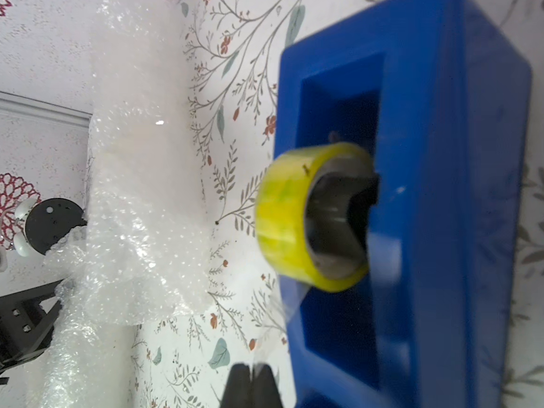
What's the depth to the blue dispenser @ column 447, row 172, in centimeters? 8.1 cm
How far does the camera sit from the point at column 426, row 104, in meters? 0.076 m
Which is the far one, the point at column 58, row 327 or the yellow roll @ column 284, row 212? the point at column 58, row 327
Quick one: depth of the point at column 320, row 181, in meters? 0.089 m
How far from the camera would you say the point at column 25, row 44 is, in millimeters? 525 mm
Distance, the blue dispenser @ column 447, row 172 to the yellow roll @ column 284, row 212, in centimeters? 4.2 cm
